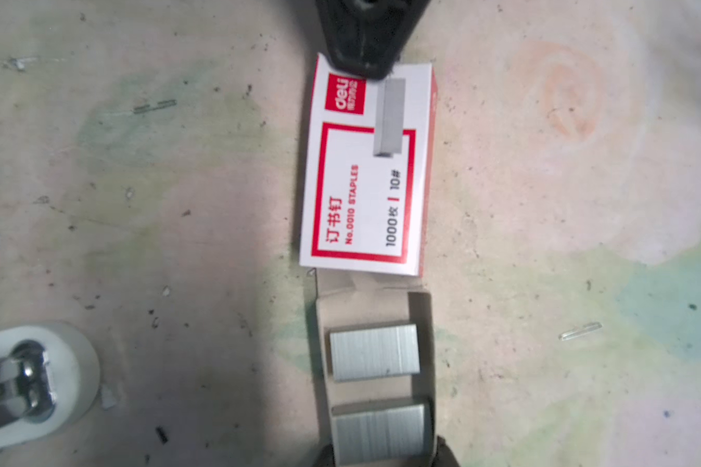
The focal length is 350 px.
The longest measurement of the staples seen at (374, 360) is around 0.021m.
Looking through the camera, the pale tray seen at (372, 295) is about 0.090m away.
Measured in 3D, the distance from the staples seen at (374, 360) to the box seen at (366, 170) is 0.044m.
